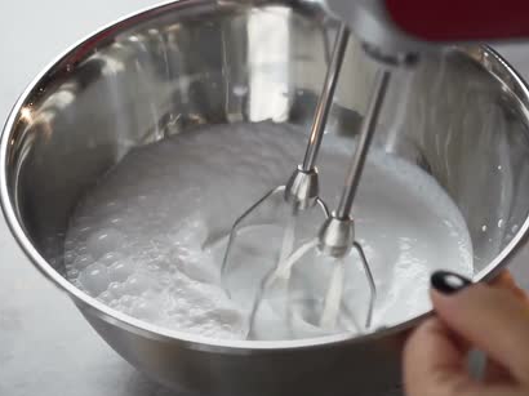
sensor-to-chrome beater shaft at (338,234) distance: 520 millimeters.
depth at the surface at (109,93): 635 millimeters.
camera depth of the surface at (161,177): 655 millimeters.
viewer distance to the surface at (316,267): 611 millimeters.
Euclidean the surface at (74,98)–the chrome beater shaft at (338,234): 166 millimeters.
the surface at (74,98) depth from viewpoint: 610 millimeters.
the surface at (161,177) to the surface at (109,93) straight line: 50 millimeters.
